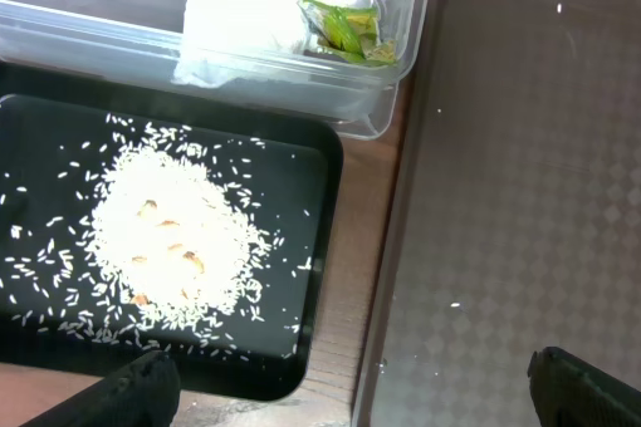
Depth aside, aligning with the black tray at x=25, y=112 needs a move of 24.2 centimeters to the left and 1.6 centimeters up.
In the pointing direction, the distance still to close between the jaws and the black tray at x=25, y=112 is 23.6 centimeters.
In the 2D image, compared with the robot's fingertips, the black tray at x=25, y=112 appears higher.
